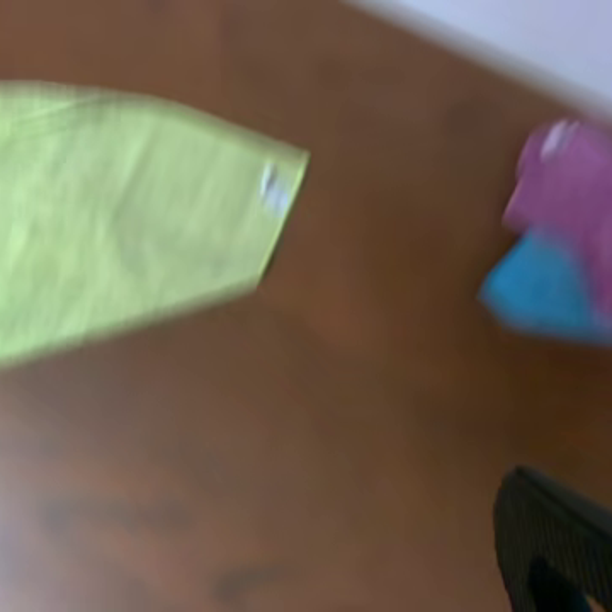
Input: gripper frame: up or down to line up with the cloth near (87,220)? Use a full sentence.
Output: For pointing at the cloth near (87,220), the required vertical shift in the end effector's frame is down.
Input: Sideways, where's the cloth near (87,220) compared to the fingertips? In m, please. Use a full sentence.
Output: The TCP must translate sideways to align with the cloth near (87,220), by 0.121 meters left.
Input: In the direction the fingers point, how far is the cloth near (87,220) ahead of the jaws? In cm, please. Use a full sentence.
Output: Along the gripper's pointing direction, the cloth near (87,220) lies ahead of the fingertips by 39.2 centimeters.
